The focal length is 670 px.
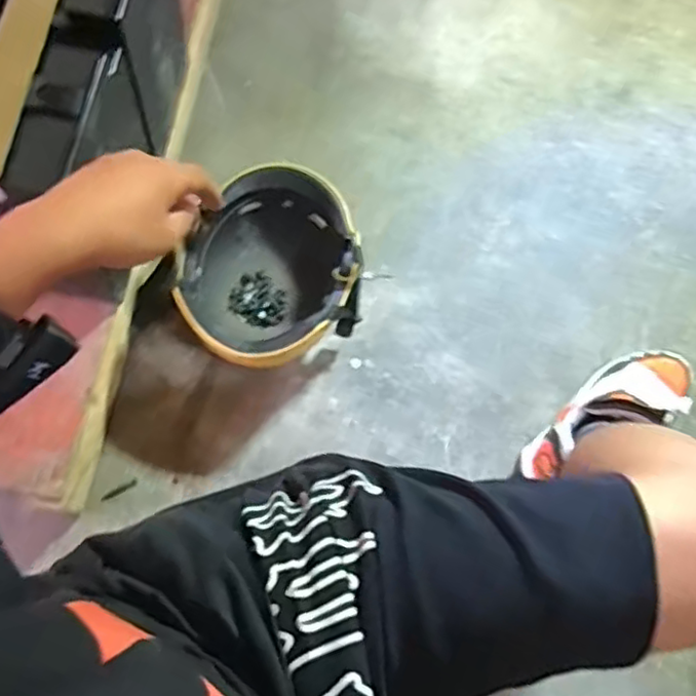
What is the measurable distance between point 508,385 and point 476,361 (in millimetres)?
52

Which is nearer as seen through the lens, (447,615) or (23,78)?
(447,615)

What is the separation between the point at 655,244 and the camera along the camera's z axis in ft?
3.326

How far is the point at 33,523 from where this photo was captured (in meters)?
0.776

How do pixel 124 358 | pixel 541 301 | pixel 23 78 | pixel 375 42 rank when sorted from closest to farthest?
pixel 23 78
pixel 124 358
pixel 541 301
pixel 375 42

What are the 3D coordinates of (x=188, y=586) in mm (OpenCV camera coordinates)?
(-104, 156, 420)

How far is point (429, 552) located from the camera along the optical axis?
41.3 cm

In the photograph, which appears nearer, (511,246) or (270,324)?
(270,324)

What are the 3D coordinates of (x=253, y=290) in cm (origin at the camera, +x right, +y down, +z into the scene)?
(-12.9, -7.7, 88.9)

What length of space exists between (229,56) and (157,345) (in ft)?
1.548

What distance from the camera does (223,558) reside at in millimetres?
422

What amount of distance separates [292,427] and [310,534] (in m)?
0.429

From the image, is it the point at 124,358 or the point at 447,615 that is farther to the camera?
the point at 124,358

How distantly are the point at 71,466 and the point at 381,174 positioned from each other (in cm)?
58.4

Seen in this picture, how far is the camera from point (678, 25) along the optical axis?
1153mm

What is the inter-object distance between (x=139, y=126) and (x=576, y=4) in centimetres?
79.0

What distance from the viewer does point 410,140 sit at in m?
1.014

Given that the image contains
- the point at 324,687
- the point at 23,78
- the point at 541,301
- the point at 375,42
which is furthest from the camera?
the point at 375,42

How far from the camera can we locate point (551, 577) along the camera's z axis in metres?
0.387

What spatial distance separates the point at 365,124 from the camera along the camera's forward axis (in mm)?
1015

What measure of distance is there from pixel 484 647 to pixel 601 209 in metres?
0.784

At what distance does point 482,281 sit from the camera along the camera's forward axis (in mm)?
964

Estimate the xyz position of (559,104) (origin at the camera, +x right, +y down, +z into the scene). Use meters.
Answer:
(0.318, -0.370, 1.073)
